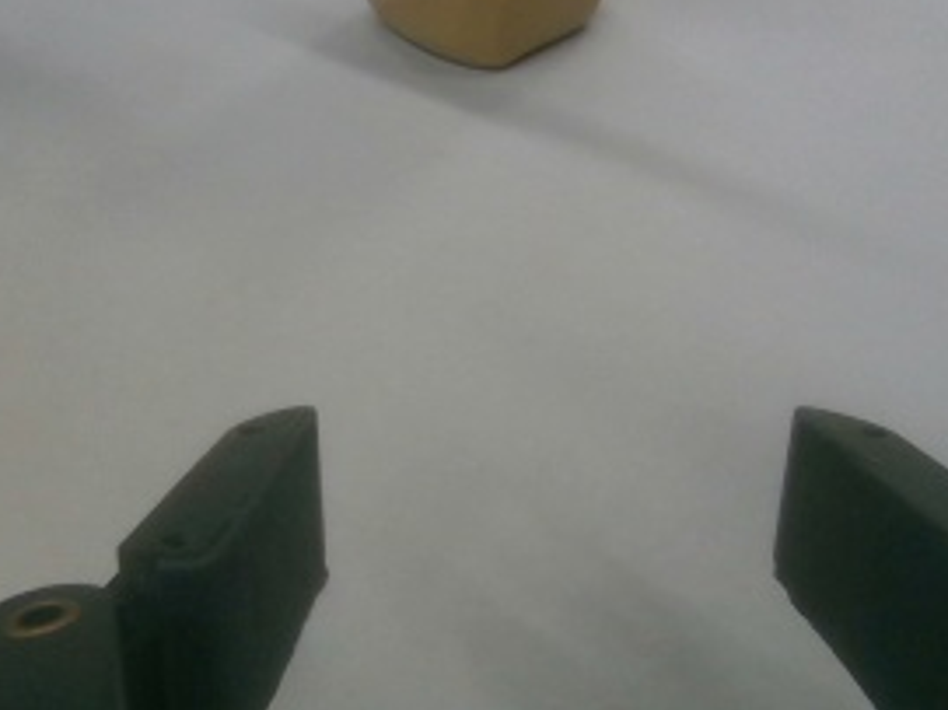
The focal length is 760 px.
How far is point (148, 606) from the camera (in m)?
0.06
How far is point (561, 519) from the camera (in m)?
0.14
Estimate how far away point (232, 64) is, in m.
0.26
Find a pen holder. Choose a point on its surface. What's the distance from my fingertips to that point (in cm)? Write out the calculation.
Where the fingertips would meet: at (545, 450), depth ≈ 11.2 cm
Pen holder: at (484, 22), depth ≈ 23.1 cm
Ahead = object depth - fingertip depth = 23.1 - 11.2 = 11.9 cm
Right of the fingertips ≈ -0.9 cm
Down from the fingertips ≈ -12.4 cm
Distance = √(ahead² + right² + down²) = √(11.9² + (-0.9)² + (-12.4)²) = 17.2 cm
